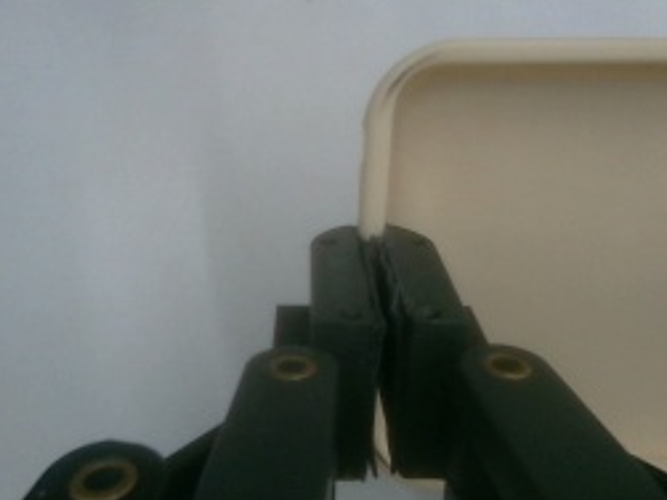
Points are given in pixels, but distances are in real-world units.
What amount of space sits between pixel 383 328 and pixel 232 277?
9.6 cm

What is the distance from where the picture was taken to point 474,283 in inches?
4.67

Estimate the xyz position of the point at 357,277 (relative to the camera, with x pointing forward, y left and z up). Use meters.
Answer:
(0.088, -0.004, -0.004)

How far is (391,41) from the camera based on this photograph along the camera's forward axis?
20.8 centimetres

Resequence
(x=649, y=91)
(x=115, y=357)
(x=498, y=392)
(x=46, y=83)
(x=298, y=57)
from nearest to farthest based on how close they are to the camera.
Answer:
(x=498, y=392), (x=649, y=91), (x=115, y=357), (x=46, y=83), (x=298, y=57)

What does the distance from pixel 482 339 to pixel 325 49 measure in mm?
148

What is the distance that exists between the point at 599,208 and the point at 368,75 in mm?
108

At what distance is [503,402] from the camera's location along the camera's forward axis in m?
0.065

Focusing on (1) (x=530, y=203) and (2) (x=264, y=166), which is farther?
(2) (x=264, y=166)

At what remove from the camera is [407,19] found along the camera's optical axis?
21.3 cm

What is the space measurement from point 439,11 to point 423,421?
182mm

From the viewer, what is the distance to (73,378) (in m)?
0.149

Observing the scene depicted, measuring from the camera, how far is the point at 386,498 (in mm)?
152

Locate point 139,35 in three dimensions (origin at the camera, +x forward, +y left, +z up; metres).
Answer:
(0.188, 0.064, 0.071)

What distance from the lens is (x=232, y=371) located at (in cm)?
15.7

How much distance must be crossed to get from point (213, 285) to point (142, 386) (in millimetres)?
33

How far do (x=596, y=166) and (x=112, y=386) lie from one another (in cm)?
12.6

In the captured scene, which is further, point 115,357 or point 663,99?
point 115,357

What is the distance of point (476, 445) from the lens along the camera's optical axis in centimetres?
6.6

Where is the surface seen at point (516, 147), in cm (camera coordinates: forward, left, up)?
(11.2, -3.5, 2.0)

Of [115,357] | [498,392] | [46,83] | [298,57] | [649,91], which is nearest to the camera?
[498,392]

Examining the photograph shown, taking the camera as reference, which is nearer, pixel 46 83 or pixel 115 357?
pixel 115 357

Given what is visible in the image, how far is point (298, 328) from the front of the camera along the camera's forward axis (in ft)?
0.276
